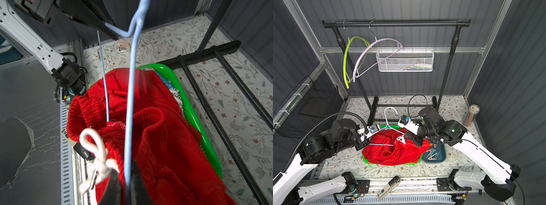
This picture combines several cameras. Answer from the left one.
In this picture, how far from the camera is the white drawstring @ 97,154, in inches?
3.4 inches.
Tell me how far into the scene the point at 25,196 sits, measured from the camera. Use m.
0.338 metres.
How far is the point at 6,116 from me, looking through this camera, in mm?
445 millimetres.
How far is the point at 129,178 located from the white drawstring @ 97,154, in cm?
3.4 centimetres.
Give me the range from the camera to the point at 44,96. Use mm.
479 millimetres.
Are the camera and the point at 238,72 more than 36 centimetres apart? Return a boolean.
True
